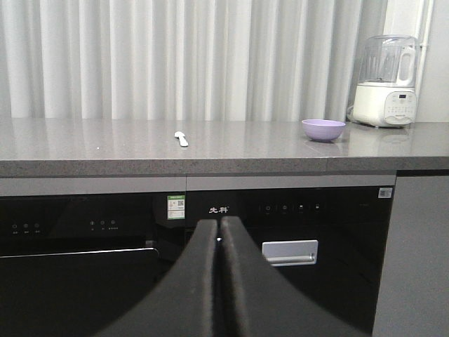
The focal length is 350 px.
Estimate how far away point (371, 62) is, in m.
1.463
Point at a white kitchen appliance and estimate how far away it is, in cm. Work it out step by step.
Pixel: (386, 97)
Endpoints: (383, 126), (385, 35)
Span in the image = sqrt((385 - 383)**2 + (126 - 35)**2) = 91 px
Real span ~ 36.1 cm
Depth = focal length * real span / span in the image = 350 * 36.1 / 91 = 138.8 cm
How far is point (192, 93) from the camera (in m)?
1.491
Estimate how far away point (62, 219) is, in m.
0.838
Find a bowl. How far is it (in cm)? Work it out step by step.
Pixel: (321, 130)
Endpoints: (304, 130), (342, 130)
Span in the image = 342 - 304 = 38 px
Real span ~ 11.7 cm
Depth = focal length * real span / span in the image = 350 * 11.7 / 38 = 107.8 cm
